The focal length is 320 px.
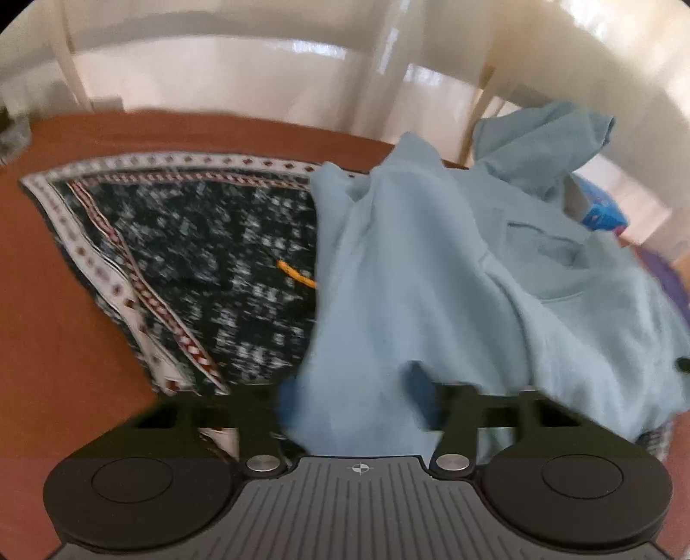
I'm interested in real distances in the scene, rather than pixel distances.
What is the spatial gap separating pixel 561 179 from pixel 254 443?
17.92 inches

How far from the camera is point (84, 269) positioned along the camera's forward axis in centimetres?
18.2

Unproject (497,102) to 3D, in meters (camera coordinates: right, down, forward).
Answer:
(0.207, -0.275, 0.378)

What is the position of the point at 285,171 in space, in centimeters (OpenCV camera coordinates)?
(-6.6, -11.5, 29.0)

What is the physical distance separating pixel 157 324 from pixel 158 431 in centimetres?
14.2

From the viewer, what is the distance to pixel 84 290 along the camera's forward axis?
0.180m

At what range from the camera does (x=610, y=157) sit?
0.415m

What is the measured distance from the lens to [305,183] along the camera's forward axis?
0.947 feet

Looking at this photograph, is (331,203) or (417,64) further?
(417,64)

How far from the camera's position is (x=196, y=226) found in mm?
233

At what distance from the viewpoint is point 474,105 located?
38.7 cm

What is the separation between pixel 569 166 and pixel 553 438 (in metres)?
0.391

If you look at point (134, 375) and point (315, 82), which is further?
point (315, 82)

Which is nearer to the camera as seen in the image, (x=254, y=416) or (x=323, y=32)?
(x=254, y=416)

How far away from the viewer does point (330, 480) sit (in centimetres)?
5.4

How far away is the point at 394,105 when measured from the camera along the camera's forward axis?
1.308ft

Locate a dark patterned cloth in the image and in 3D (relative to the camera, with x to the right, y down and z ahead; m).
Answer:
(207, 241), at (-0.112, -0.038, 0.228)

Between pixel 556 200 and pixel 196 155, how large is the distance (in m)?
0.437

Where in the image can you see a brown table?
(65, 280)

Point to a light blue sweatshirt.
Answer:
(431, 267)
